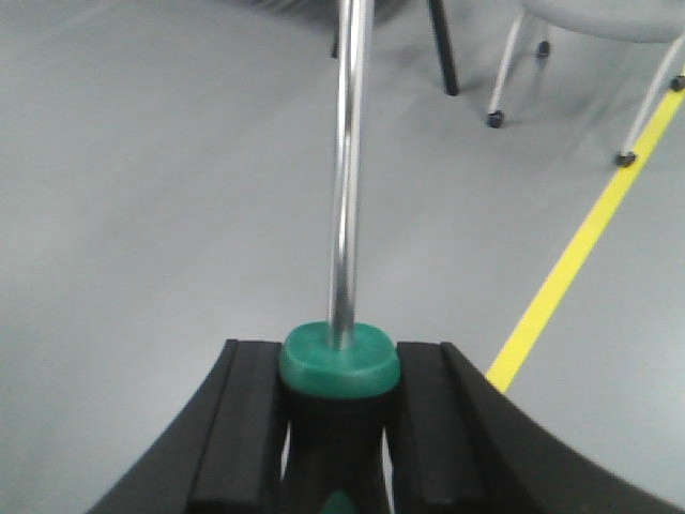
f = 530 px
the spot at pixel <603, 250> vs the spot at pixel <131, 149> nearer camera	The spot at pixel <603, 250>.
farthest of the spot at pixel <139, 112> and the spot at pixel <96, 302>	The spot at pixel <139, 112>.
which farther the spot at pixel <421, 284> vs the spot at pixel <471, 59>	The spot at pixel <471, 59>.
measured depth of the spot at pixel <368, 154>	1.74 meters.
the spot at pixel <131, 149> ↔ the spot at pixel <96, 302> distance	0.68 meters.
